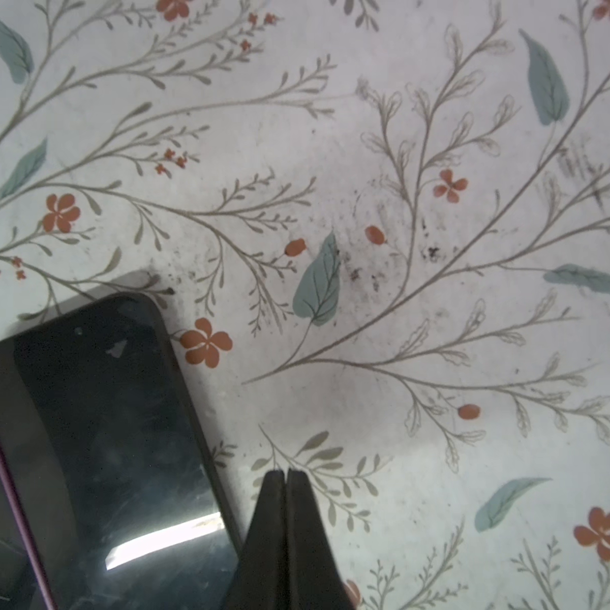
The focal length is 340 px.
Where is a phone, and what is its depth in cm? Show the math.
Position in the image: (88, 403)
Edge pixels: (20, 503), (204, 438)
Size in pixels = sqrt((204 - 20)**2 + (503 - 438)**2) = 195 px
True size ~ 7.2 cm
Distance = focal length * true size / size in pixels = 340 * 7.2 / 195 = 12.6 cm
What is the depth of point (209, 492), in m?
0.122
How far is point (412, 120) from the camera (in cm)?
13.0
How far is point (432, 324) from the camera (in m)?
0.129
